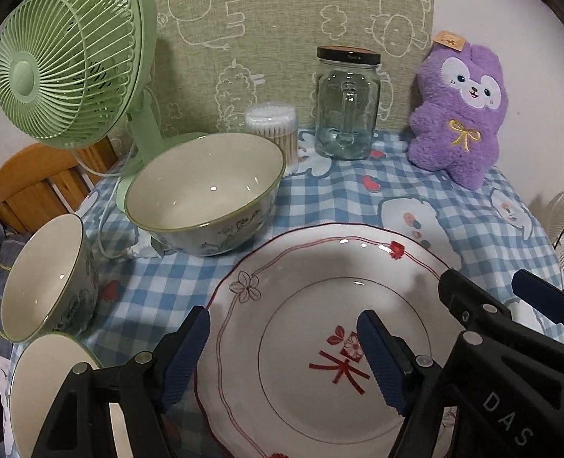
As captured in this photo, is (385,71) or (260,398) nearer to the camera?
(260,398)

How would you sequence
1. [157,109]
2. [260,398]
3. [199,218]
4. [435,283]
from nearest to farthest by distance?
[260,398] < [435,283] < [199,218] < [157,109]

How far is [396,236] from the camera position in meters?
0.161

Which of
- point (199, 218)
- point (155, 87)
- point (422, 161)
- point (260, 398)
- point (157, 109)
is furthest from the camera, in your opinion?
point (155, 87)

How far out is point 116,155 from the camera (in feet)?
1.257

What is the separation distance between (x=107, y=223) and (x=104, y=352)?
0.551 ft

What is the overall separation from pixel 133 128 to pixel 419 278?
1.072 feet

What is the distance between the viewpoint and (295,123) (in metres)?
0.234

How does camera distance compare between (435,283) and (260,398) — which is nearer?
(260,398)

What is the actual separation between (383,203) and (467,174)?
0.473 ft

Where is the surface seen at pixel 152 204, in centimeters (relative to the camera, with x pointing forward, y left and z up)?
(17.5, 10.5, 2.1)

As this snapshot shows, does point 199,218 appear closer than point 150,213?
No

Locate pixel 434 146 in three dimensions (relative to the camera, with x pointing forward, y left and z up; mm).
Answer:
(244, -189, 107)

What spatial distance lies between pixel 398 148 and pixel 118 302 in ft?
1.272

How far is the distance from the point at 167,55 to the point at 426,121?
0.373m

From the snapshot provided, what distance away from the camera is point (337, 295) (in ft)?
0.524

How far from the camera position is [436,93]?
8.66 inches

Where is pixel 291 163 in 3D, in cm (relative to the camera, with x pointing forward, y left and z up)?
(26.7, -1.1, 7.5)

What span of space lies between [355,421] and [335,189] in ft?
0.691

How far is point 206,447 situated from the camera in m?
0.096

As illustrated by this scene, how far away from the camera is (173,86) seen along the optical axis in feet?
0.982

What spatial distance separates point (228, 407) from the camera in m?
0.097

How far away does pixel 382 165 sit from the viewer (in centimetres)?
27.8
